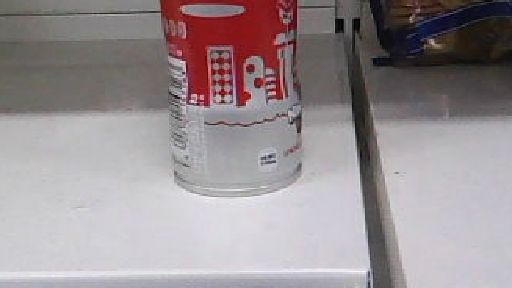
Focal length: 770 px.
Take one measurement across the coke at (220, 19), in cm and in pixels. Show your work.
True size ≈ 4.8 cm
Edges: (163, 21), (296, 17)
Size in the image = √((296 - 163)² + (21 - 17)²) = 133 px
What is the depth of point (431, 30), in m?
0.43
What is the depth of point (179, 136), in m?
0.30
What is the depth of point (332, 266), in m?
0.24
